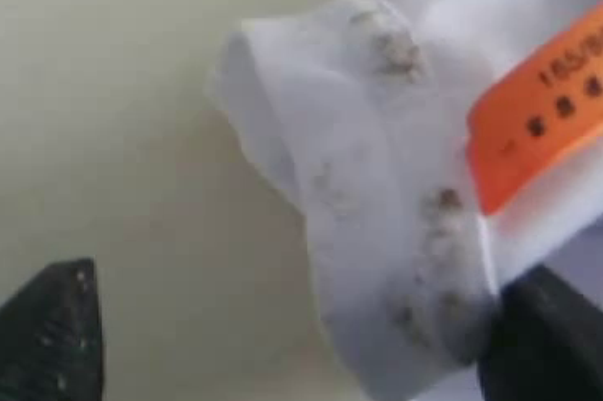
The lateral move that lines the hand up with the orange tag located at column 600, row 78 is 42 mm to the right.
